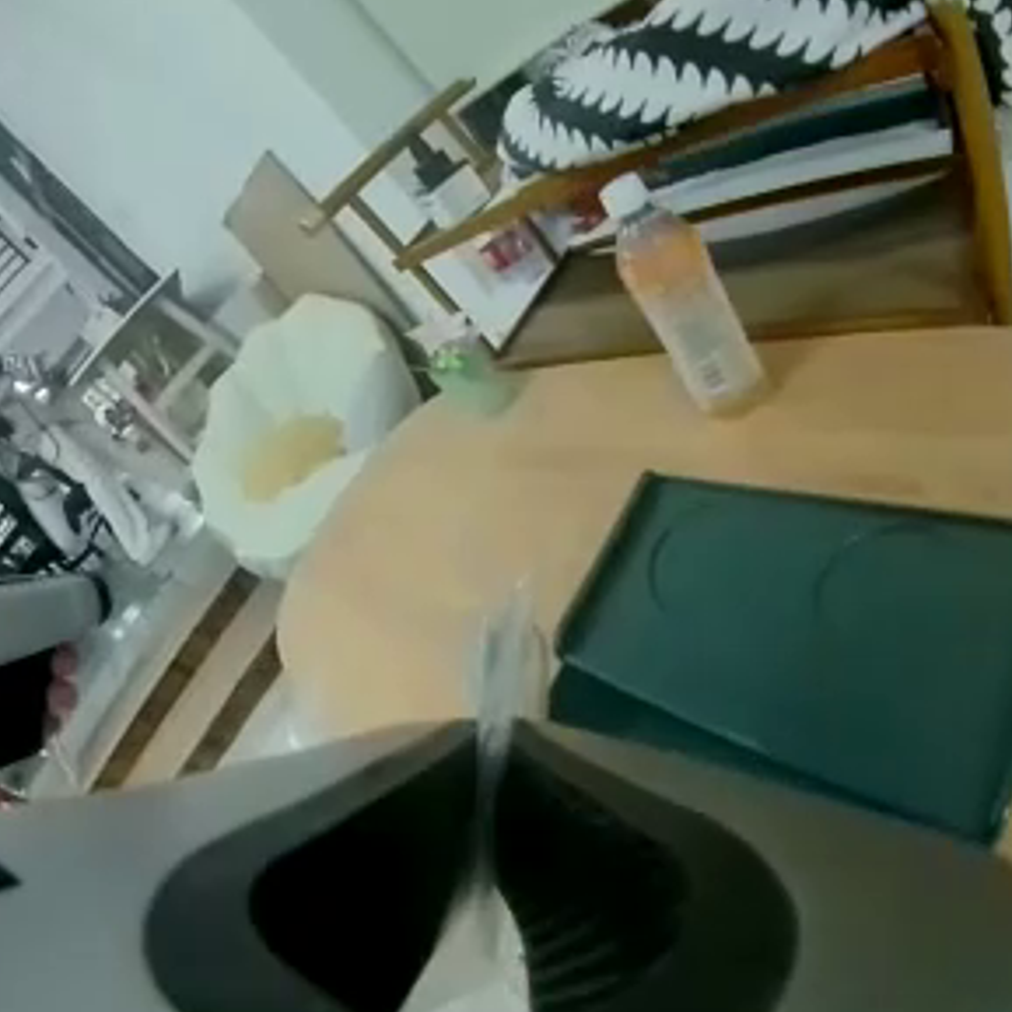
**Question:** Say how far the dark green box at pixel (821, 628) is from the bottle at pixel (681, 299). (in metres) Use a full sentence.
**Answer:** A straight line from the dark green box at pixel (821, 628) to the bottle at pixel (681, 299) would be 0.244 metres long.

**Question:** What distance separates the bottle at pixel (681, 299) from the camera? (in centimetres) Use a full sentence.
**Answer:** The camera is separated from the bottle at pixel (681, 299) by 36.9 centimetres.

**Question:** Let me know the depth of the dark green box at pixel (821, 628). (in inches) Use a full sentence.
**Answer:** The z-distance from the camera to the dark green box at pixel (821, 628) is 9.4 inches.

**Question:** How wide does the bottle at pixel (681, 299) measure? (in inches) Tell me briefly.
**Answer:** For the bottle at pixel (681, 299), the width is 2.6 inches.

